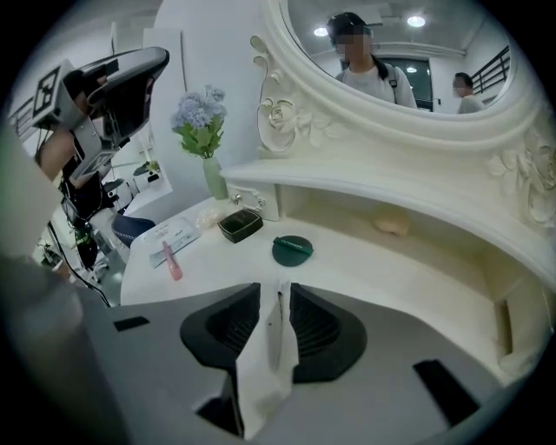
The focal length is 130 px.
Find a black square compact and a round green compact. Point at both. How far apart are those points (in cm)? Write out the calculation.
Black square compact: pixel (240, 225), depth ≈ 21.7 cm
Round green compact: pixel (291, 249), depth ≈ 17.2 cm
Difference in the image plane ≈ 8.8 cm
Depth difference = 21.7 - 17.2 = 4.5 cm
Total distance = √(difference in the image plane² + depth difference²) = √(8.8² + 4.5²) = 9.9 cm
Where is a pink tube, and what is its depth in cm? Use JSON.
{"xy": [173, 260], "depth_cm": 17.5}
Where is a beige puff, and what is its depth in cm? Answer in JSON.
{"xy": [393, 225], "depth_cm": 16.4}
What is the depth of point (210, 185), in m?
0.368
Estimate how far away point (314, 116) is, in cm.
20.3
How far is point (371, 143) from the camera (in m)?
0.167
